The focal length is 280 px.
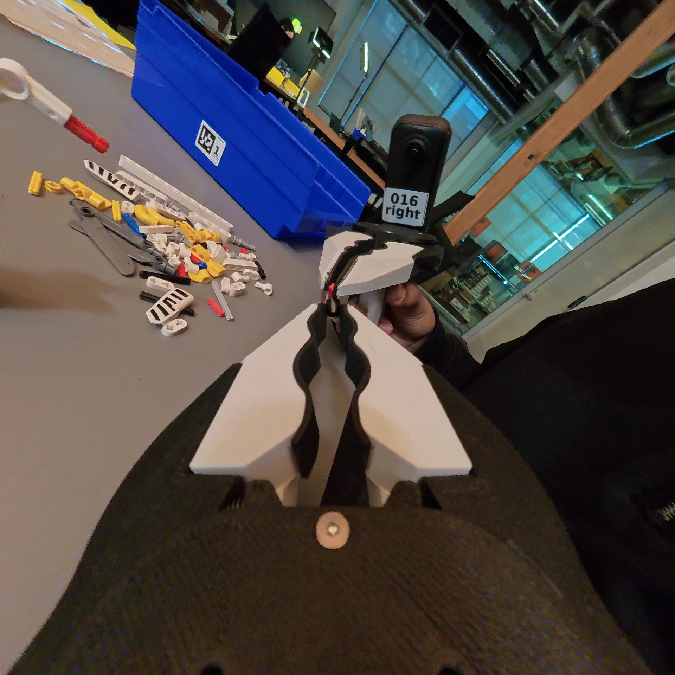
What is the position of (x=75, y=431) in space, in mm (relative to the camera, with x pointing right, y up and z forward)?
(-105, -38, 114)

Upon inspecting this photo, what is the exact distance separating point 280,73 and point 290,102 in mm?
471

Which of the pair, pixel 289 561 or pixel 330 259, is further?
pixel 330 259

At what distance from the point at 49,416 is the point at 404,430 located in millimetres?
137

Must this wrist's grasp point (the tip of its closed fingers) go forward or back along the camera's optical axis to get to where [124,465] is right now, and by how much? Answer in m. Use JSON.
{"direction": "back", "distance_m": 0.036}

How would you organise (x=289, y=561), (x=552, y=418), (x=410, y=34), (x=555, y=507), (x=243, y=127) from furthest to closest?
1. (x=410, y=34)
2. (x=243, y=127)
3. (x=552, y=418)
4. (x=555, y=507)
5. (x=289, y=561)

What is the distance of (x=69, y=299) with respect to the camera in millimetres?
147

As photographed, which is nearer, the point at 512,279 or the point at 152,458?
the point at 152,458

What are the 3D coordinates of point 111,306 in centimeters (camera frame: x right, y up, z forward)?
(-12.7, 1.8, 15.9)

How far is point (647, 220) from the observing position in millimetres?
2697

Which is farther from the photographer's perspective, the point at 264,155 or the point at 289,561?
the point at 264,155

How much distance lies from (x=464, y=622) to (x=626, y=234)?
4.12 m

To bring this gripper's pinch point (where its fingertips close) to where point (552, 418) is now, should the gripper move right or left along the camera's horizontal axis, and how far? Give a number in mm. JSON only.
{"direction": "right", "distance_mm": 181}

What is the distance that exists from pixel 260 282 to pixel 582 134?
5.43 m

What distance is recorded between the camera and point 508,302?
354.6cm

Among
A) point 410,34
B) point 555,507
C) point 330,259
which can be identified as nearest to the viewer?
point 330,259

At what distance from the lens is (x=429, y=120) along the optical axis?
209 millimetres

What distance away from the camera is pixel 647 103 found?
2545 mm

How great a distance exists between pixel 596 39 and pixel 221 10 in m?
4.95

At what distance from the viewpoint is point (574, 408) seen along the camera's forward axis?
0.23 metres

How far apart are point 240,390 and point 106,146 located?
0.10m

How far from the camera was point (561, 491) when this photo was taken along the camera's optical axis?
0.678 feet

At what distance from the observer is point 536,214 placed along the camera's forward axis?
4777mm

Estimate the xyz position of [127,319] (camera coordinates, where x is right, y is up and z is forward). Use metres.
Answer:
(-0.118, 0.010, 0.160)

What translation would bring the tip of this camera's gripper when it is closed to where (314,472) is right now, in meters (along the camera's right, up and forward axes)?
(-0.014, -0.097, 0.021)

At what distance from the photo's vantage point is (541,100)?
3.35 meters

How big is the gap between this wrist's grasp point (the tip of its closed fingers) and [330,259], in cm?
2.8
